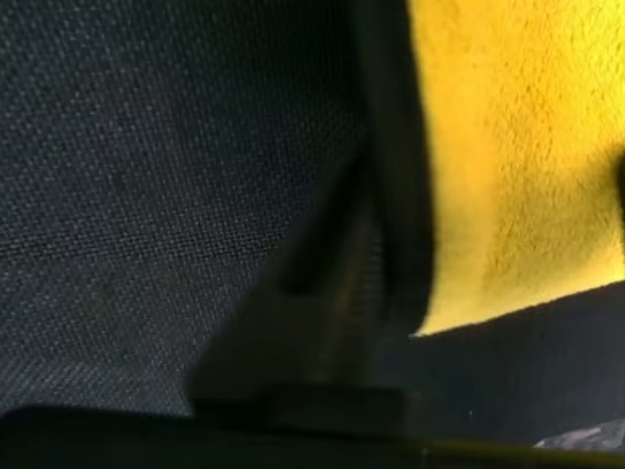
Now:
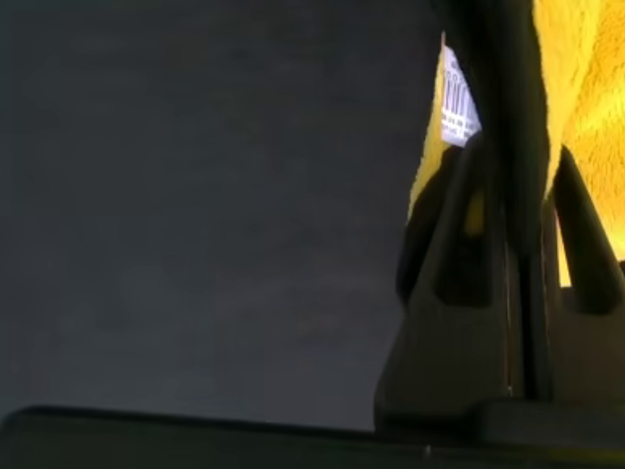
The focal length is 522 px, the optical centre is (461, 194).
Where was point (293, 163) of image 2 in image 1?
out of view
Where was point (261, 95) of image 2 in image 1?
out of view
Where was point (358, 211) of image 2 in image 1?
[41, 291]
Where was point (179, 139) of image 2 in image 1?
out of view
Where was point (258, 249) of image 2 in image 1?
out of view
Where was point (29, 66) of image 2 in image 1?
out of view
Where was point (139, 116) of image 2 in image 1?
out of view
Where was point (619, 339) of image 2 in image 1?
on the gripper
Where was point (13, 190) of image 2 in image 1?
out of view
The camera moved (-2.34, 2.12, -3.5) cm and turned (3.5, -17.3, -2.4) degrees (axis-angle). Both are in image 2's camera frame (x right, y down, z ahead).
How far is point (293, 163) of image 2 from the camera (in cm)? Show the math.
Same point in image 1: out of view, so can't triangulate
Depth by eye: about 16.5 cm
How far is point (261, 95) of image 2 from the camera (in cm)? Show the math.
Same point in image 1: out of view, so can't triangulate
Depth by eye: about 15.5 cm
